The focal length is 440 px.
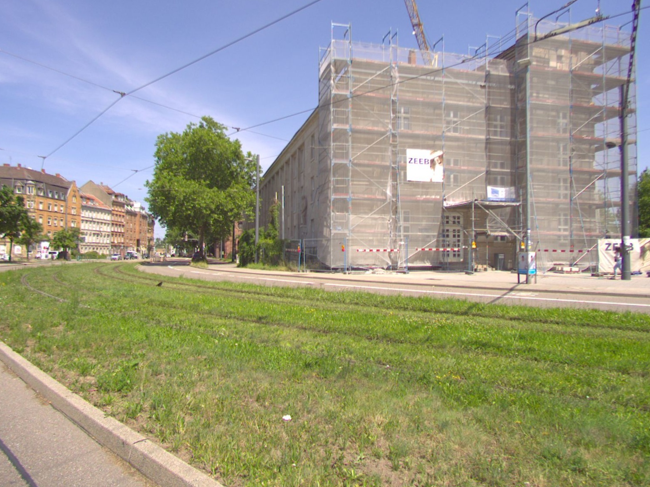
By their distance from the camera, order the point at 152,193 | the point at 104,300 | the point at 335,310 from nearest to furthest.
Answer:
1. the point at 335,310
2. the point at 104,300
3. the point at 152,193

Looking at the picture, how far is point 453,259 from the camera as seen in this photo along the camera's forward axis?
29676mm

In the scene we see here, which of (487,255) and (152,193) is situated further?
(152,193)

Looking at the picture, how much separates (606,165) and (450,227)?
10.3 metres

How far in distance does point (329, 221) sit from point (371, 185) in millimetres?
4276

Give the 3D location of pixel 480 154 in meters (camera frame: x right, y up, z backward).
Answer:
(10.45, 5.79, -30.01)

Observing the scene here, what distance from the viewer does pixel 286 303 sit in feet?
39.6

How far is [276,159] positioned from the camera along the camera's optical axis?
5109 centimetres

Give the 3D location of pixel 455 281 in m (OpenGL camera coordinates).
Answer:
(5.98, -1.68, -20.48)

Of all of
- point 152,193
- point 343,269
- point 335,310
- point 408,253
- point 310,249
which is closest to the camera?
point 335,310

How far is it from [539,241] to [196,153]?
41.2 metres

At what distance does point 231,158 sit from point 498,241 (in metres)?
31.3

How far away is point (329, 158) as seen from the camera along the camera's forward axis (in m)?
25.5

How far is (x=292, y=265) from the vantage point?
2813 centimetres

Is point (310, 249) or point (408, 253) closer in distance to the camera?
point (408, 253)

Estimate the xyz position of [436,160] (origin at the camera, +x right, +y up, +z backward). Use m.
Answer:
(6.84, 4.98, -27.32)

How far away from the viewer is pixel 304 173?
3887cm

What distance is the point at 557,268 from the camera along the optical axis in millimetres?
27356

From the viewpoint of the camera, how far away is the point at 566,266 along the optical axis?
1102 inches

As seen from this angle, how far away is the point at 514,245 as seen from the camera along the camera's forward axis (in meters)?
30.5

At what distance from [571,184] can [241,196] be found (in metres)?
32.2

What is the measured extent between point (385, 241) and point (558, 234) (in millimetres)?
10579

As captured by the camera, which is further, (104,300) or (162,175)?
(162,175)
